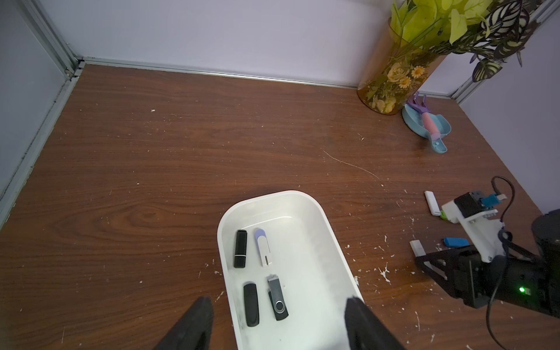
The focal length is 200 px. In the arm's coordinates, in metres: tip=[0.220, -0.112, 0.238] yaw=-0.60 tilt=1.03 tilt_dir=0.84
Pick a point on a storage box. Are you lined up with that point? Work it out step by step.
Storage box: at (309, 257)
Where the gripper would land if lowered vertically: (248, 308)
Offset right in the picture ≈ 0.099 m
Offset up in the picture ≈ 0.069 m
Picture right, in the arm's axes = (cos(yaw), sin(yaw)) = (cos(-0.60), sin(-0.60)) = (0.825, -0.565)
Picture up, in the arm's axes = (-sin(yaw), cos(yaw)) = (0.565, 0.825)
Move = offset right · picture right + offset up · picture up = 0.099 · (0.825, -0.565) + 0.069 · (0.565, 0.825) = (0.121, 0.001) m
New position = tip + move = (0.220, -0.112) + (0.121, 0.001) = (0.341, -0.111) m
Length of the move = √(0.121² + 0.001²) = 0.121 m
Lined up (within 0.02 m)? 0.121 ≥ 0.02, so no
